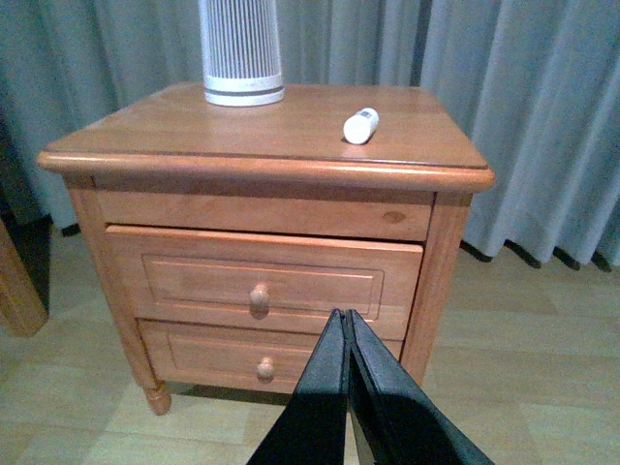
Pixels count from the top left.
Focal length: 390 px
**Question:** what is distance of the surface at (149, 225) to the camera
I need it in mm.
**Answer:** Close to 477 millimetres.

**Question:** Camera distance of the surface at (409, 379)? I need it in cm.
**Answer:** The surface at (409, 379) sits about 7.3 centimetres away.

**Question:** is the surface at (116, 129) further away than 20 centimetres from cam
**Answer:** yes

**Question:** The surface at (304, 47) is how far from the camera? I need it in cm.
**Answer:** Looks like 86.4 centimetres.

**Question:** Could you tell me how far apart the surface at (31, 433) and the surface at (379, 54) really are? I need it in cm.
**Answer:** Around 98.7 centimetres.

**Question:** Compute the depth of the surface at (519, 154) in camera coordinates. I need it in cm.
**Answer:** Roughly 91.4 centimetres from the viewpoint.

